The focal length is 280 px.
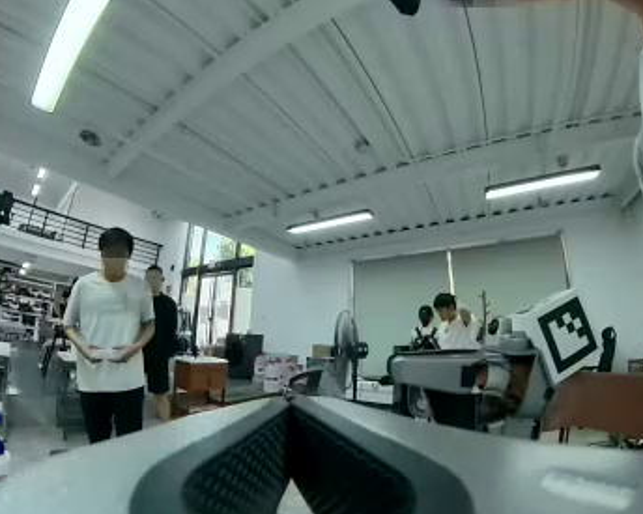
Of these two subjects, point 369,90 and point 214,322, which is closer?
point 369,90

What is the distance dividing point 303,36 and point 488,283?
165.76 inches

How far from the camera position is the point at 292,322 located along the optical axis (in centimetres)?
491.1

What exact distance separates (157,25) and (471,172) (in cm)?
292.8

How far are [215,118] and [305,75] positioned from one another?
2.921ft

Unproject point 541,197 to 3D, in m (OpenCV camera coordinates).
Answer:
(3.071, -0.832, 3.474)

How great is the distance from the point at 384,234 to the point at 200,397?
371.6 centimetres

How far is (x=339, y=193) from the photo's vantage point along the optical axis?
10.791ft

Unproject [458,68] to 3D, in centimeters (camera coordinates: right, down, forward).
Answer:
(99.4, -131.7, 172.0)

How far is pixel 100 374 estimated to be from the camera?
115.2 centimetres

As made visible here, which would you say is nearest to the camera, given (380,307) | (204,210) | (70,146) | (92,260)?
(70,146)

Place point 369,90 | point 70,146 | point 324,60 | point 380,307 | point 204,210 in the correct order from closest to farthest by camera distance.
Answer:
point 324,60, point 369,90, point 70,146, point 204,210, point 380,307

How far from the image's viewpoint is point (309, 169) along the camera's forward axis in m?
3.04

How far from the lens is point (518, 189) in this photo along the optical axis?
2520 millimetres

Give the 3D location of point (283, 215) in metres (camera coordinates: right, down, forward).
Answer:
(-0.506, -0.555, 3.732)

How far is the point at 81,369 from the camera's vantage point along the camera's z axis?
113.4cm

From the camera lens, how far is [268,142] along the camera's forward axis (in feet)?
8.42

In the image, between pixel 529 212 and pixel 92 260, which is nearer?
pixel 529 212

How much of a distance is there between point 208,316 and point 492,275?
16.003 feet

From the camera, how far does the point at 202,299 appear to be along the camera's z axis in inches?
193.55

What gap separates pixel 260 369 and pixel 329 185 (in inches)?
125.38

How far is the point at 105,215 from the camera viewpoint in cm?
477.9

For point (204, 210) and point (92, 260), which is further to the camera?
point (92, 260)
